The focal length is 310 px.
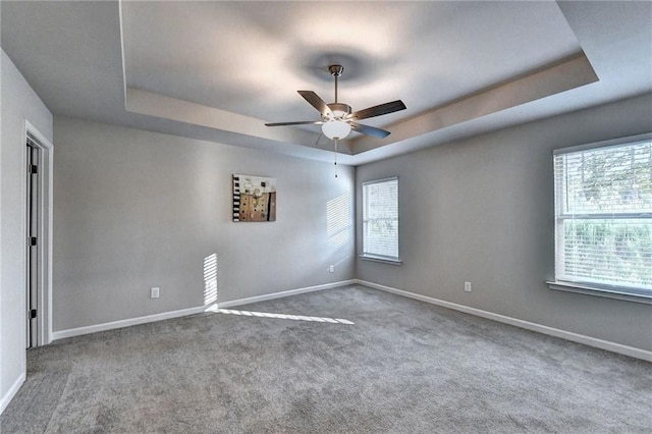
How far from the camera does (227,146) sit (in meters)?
4.51

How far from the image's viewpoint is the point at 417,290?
4891mm

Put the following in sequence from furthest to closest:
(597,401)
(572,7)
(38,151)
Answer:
(38,151), (597,401), (572,7)

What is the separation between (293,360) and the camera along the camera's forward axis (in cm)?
278

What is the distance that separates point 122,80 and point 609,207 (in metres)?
4.59

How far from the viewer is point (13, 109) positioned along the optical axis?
2268 mm

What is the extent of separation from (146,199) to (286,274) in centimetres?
236

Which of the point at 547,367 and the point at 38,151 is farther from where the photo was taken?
the point at 38,151

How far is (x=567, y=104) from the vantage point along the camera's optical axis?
9.97 feet

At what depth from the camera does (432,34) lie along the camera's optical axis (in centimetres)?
229

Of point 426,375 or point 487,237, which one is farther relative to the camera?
point 487,237

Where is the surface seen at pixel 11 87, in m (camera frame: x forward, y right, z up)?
(2.22, -2.27, 0.94)

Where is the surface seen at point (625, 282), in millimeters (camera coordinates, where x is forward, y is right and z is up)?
(2895, 2808, -617)

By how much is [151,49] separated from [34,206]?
80.2 inches

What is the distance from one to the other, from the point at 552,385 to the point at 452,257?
2202 millimetres

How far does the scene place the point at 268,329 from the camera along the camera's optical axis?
3.56m

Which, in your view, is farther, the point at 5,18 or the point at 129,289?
the point at 129,289

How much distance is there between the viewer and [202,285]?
426 cm

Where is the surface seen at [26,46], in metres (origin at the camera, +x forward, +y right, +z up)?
(2.04, -1.98, 1.13)

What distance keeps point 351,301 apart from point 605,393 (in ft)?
9.93

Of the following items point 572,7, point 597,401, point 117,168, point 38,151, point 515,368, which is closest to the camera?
point 572,7

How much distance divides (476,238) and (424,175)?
1.25m

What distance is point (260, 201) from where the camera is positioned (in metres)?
4.80
